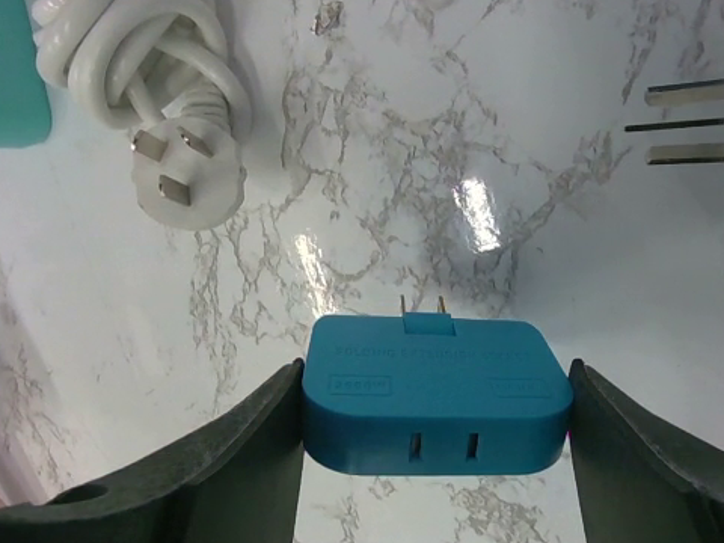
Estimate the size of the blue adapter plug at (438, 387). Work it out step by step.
Actual size ≈ 5.9 cm
Opposite edges: (303, 387), (570, 387)
Size in pixels = 570 − 303 = 267 px
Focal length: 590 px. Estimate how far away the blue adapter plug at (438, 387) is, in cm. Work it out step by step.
Depth = focal length × actual size / size in pixels = 590 × 5.9 / 267 = 13.0 cm
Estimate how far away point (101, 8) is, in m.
0.17
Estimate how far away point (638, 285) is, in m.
0.17
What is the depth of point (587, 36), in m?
0.16
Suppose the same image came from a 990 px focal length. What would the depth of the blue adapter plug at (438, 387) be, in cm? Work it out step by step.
Depth = focal length × actual size / size in pixels = 990 × 5.9 / 267 = 21.9 cm
